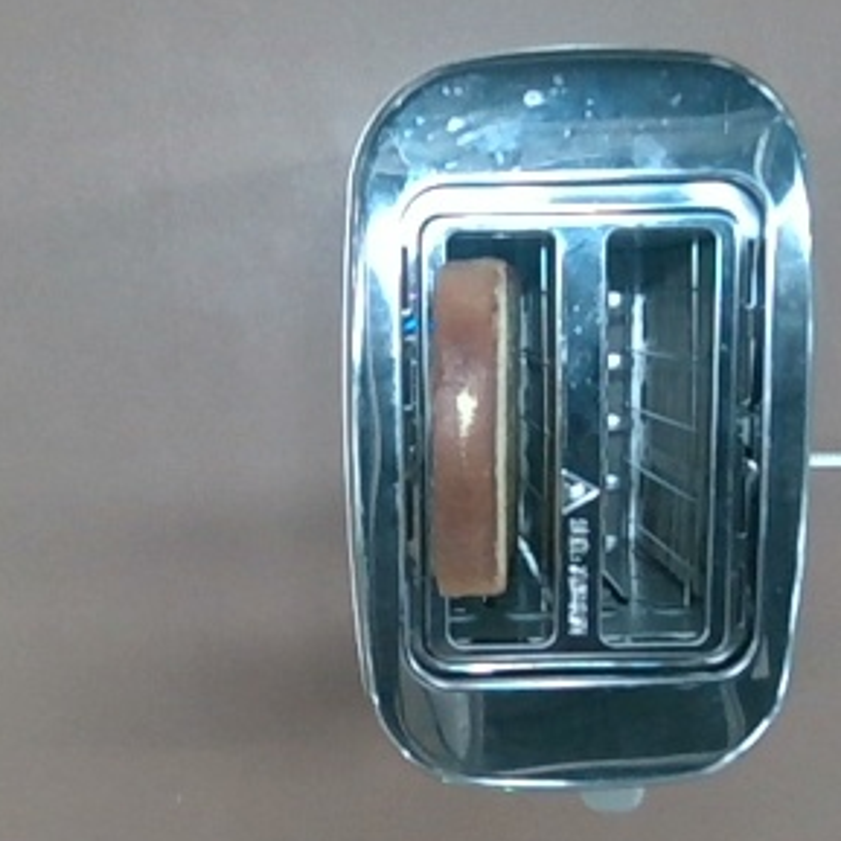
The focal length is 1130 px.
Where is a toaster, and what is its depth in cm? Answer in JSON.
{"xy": [580, 222], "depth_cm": 36.0}
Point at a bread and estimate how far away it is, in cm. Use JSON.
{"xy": [472, 307], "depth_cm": 33.0}
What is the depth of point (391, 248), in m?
0.367
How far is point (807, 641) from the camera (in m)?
0.569
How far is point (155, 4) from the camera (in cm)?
52.8
